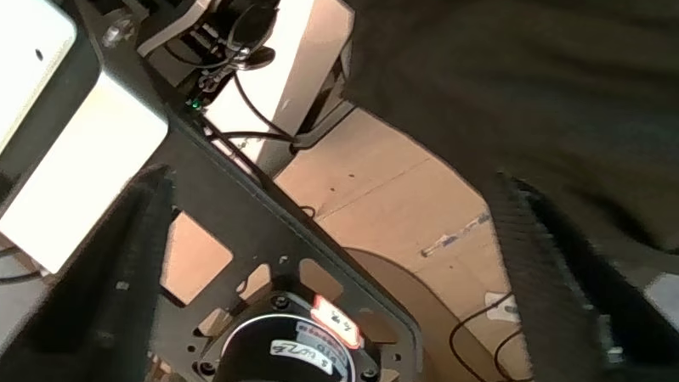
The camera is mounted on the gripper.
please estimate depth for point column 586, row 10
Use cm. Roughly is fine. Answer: 17 cm
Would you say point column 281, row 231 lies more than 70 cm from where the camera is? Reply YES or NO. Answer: NO
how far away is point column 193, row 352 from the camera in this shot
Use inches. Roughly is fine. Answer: 14 in
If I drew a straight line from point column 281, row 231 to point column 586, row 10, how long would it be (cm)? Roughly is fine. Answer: 21 cm
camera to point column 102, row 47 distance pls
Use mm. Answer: 304 mm
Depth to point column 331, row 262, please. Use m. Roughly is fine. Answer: 0.34 m
